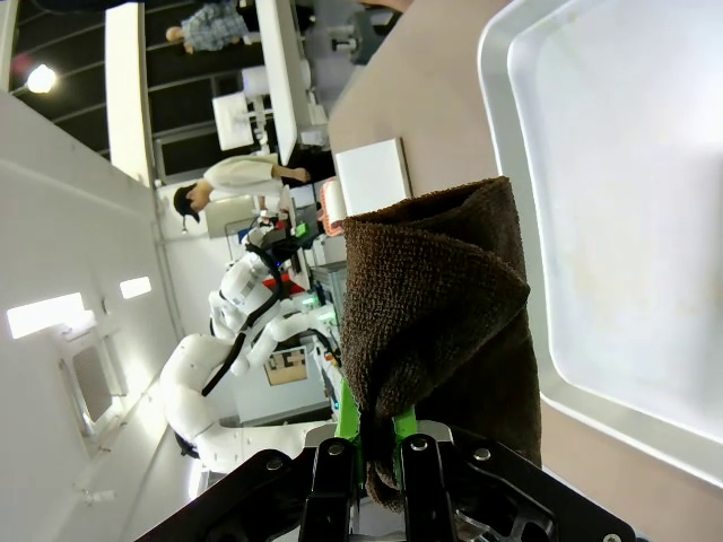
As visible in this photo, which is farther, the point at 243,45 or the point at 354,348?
the point at 243,45

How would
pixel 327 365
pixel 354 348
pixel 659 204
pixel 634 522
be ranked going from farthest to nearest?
1. pixel 327 365
2. pixel 634 522
3. pixel 659 204
4. pixel 354 348

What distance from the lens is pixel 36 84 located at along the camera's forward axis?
3080mm

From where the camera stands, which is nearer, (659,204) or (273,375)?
(659,204)

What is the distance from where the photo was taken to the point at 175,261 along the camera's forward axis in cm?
514.2

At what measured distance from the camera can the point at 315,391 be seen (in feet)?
18.345

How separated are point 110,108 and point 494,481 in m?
5.738

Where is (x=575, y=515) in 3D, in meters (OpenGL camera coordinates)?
(0.046, -0.051, -0.070)

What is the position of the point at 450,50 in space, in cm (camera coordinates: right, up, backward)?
(10.5, 26.9, -42.8)

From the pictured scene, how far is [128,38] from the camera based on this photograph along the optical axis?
418.7cm

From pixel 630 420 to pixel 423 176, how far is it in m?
0.434

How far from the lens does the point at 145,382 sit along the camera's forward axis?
137.46 inches

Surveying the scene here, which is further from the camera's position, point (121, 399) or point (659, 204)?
point (121, 399)

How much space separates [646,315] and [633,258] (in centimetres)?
4.5

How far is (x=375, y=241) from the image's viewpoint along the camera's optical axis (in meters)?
0.117

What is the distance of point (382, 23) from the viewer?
6.342 feet

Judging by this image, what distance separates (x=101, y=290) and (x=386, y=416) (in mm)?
3689

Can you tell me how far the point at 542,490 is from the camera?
8.0cm

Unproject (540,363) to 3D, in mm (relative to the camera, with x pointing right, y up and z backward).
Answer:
(177, -83, -376)

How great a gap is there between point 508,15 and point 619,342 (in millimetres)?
291

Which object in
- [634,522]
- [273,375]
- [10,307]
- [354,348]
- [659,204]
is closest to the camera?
[354,348]

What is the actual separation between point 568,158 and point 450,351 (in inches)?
10.36

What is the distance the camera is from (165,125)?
4.864 metres
